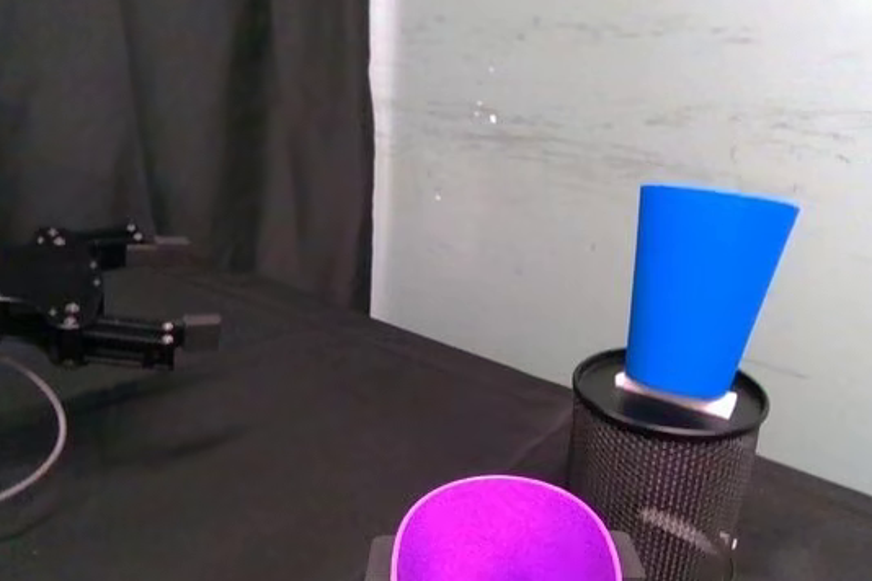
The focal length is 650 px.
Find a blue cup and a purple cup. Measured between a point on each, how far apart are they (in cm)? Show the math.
Blue cup: pixel (709, 247), depth ≈ 24.4 cm
Purple cup: pixel (507, 568), depth ≈ 16.9 cm
Gap across the image ≈ 12.8 cm
Depth gap = 24.4 - 16.9 = 7.5 cm
Total distance = sqrt(gap across the image^2 + depth gap^2) = sqrt(12.8^2 + 7.5^2) = 14.8 cm
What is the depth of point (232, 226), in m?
0.870
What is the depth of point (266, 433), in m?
0.425
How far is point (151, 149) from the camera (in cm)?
76.1
